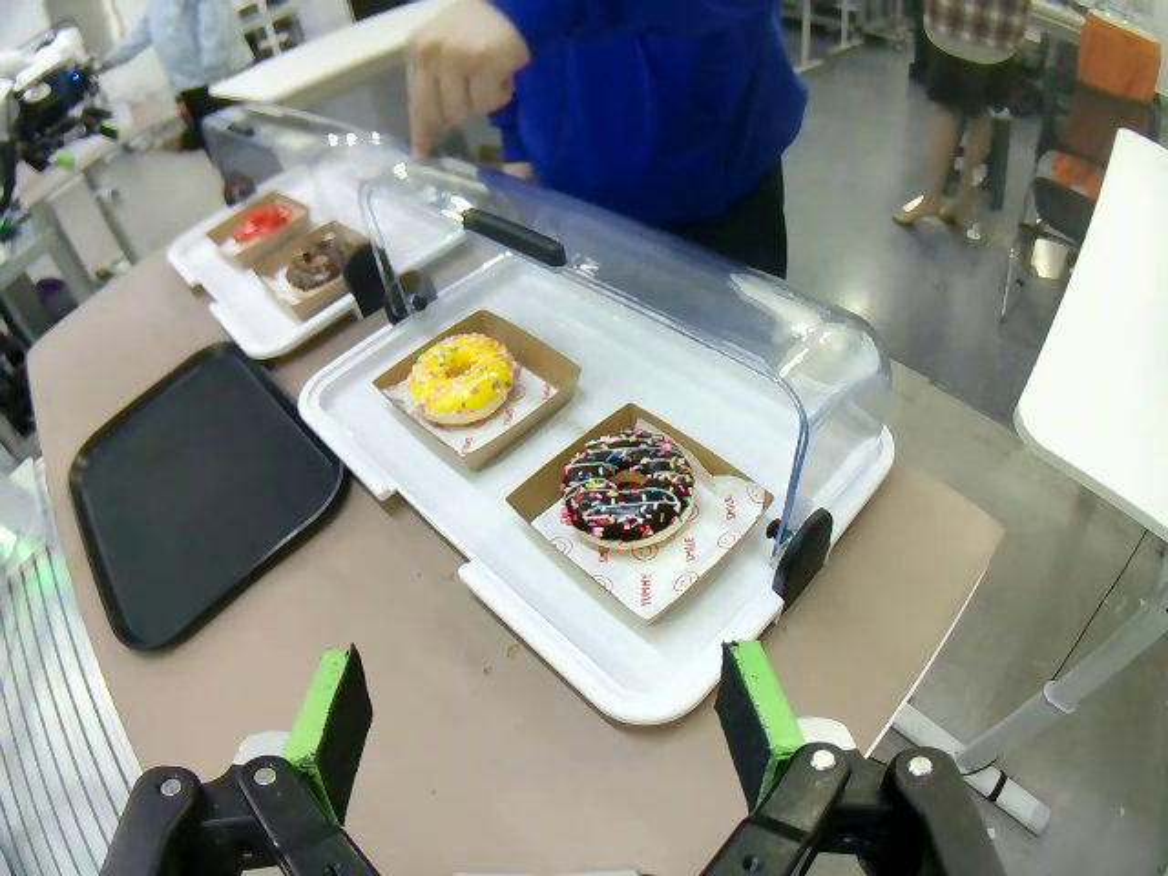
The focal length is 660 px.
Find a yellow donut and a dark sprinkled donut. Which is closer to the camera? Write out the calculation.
Yellow donut: pixel (464, 378), depth: about 54.7 cm
Dark sprinkled donut: pixel (626, 488), depth: about 45.2 cm
Comparison: 45.2 < 54.7
Closer to the camera: dark sprinkled donut
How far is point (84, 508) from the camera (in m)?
0.56
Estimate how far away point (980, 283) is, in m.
2.07
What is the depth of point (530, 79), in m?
0.71
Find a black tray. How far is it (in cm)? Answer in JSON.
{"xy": [205, 482], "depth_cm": 55.9}
